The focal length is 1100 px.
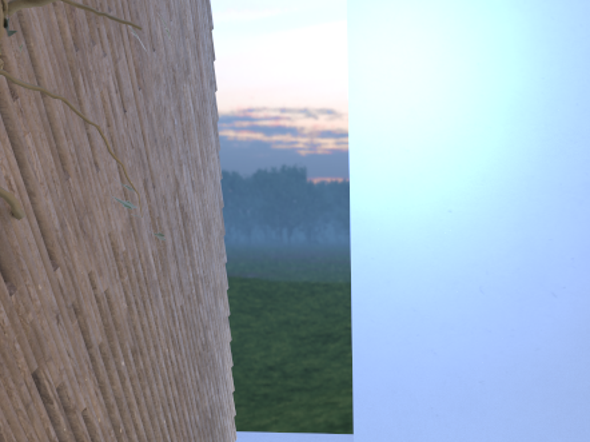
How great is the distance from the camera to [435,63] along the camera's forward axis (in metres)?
9.82

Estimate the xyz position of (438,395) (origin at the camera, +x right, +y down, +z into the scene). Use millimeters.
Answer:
(1183, 1335, 9760)

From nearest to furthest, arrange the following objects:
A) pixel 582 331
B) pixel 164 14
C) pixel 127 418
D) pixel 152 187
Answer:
pixel 127 418, pixel 152 187, pixel 164 14, pixel 582 331

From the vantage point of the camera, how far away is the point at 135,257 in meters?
3.13

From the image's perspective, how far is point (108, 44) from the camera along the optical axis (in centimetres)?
308

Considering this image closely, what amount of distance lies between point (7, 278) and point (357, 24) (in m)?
8.12

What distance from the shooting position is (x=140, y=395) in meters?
3.01

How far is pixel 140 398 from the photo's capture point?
3015 millimetres

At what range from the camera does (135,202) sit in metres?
3.19

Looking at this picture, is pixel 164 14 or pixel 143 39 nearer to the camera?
pixel 143 39

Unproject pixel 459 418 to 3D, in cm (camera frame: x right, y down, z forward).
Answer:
(137, 152, 973)

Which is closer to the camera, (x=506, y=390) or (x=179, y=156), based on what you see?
(x=179, y=156)

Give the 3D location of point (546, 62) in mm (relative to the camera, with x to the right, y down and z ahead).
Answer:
(1952, -1156, 9691)

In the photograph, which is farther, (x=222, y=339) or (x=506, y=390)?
(x=506, y=390)

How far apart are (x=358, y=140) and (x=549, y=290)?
190 centimetres

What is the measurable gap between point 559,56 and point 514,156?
2.48 feet

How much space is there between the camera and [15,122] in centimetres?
211

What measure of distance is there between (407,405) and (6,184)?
26.5 feet

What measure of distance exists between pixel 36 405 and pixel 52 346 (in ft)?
0.56

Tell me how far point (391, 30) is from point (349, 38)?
0.33m

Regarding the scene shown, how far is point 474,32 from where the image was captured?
9780 millimetres

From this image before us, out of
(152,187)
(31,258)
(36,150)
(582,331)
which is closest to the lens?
(31,258)

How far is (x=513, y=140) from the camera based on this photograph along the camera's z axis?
9.72 m
